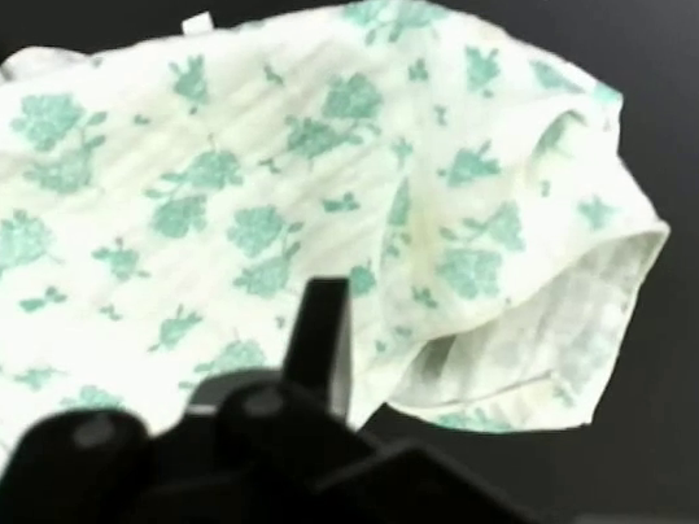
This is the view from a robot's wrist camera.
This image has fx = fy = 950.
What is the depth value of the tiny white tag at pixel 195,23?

24.9 cm

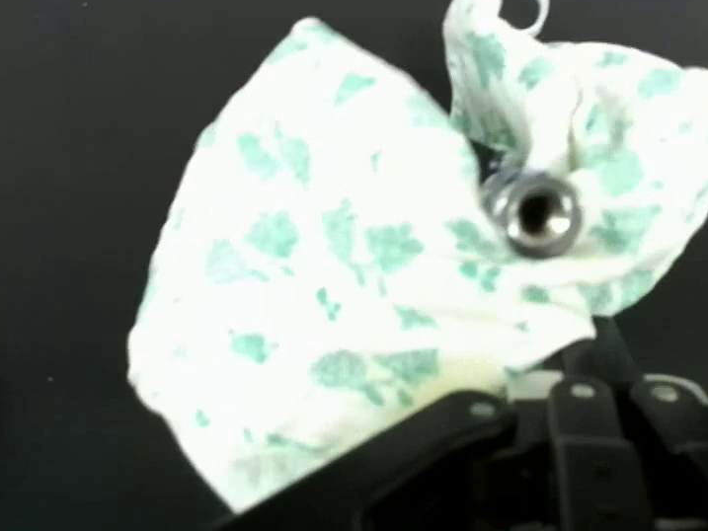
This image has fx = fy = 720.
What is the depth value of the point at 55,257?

35.2 cm

